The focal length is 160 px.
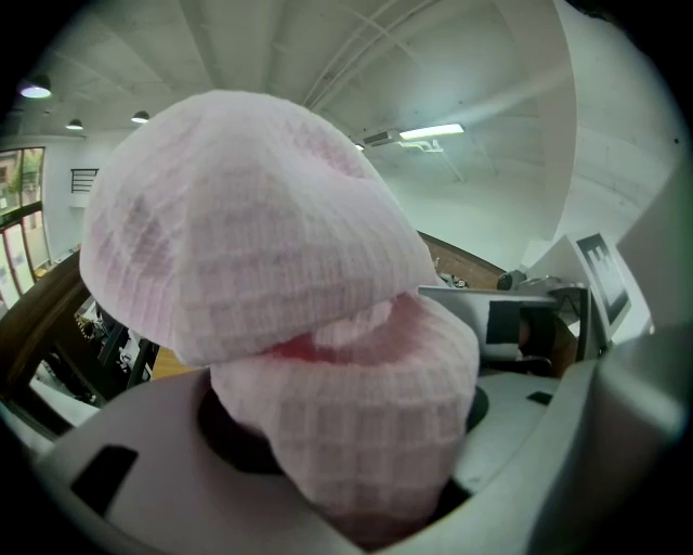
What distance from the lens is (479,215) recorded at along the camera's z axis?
2.342 m

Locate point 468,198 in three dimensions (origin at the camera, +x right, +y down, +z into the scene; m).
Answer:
(2.308, -1.393, 2.476)

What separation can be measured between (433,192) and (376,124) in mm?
1909

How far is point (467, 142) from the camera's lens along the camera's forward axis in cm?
185.9

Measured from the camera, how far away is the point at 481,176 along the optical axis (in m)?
2.227

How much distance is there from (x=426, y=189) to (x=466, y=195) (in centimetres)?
91.2

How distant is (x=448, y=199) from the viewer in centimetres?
277.9

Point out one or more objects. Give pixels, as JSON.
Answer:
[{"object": "cloth", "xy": [282, 325]}]

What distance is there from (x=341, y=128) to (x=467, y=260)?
4.164 meters

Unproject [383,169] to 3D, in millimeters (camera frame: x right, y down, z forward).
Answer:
(1094, -2922, 4090)

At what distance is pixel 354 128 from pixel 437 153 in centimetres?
220.1

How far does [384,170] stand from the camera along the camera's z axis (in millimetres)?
4056

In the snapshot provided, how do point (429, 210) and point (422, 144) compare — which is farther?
point (429, 210)

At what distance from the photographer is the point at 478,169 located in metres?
2.211

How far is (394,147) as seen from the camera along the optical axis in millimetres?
3201

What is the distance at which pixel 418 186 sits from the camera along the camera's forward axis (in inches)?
130.11
